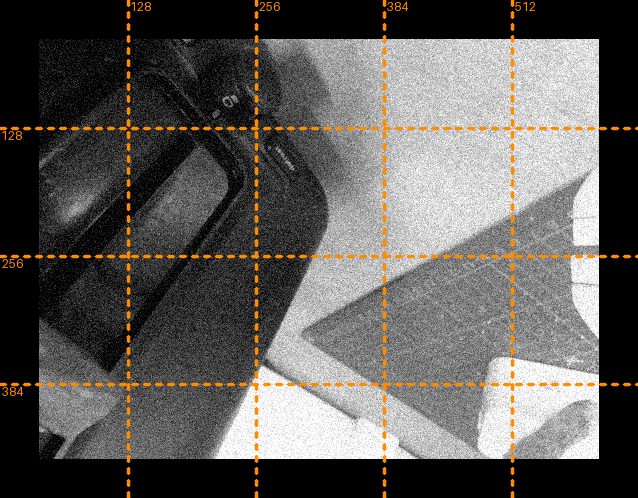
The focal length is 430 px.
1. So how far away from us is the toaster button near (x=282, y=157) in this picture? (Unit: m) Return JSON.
{"answer_m": 0.250}
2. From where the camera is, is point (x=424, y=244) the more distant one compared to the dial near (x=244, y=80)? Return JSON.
{"answer": true}
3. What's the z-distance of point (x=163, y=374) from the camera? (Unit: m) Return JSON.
{"answer_m": 0.172}
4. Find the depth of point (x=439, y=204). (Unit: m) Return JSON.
{"answer_m": 0.305}
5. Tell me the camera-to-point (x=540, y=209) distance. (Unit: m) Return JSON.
{"answer_m": 0.275}
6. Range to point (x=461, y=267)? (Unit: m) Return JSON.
{"answer_m": 0.338}
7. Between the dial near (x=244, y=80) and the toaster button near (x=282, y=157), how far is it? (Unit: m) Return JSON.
{"answer_m": 0.049}
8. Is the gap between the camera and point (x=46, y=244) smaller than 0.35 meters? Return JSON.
{"answer": true}
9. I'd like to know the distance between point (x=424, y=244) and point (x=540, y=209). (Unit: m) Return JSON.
{"answer_m": 0.088}
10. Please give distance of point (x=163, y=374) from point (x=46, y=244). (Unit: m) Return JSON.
{"answer_m": 0.063}
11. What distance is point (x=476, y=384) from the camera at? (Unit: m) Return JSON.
{"answer_m": 0.457}
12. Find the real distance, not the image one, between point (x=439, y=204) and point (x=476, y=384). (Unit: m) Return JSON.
{"answer_m": 0.245}
